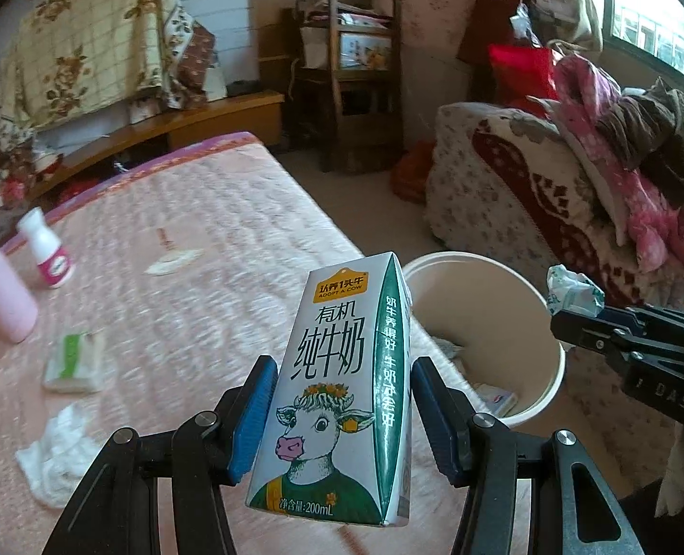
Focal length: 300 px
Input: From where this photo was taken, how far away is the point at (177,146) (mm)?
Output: 1069 mm
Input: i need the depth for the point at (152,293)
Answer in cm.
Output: 25.6 cm
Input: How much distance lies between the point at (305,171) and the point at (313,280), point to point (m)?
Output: 1.376 m
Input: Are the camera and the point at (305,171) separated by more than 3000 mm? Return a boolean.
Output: false
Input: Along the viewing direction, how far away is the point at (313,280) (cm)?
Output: 14.5 cm
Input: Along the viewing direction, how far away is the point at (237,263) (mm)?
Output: 286 mm
